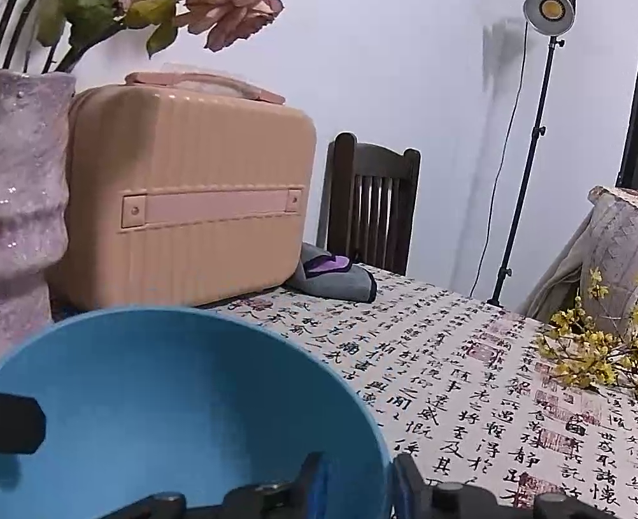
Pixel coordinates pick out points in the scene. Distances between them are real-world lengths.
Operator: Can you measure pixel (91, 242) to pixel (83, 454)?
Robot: 11.1 inches
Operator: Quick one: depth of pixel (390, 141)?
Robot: 48.6 inches
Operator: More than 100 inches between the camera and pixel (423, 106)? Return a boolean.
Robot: false
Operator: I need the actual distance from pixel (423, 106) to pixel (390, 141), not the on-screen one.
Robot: 9.0 inches
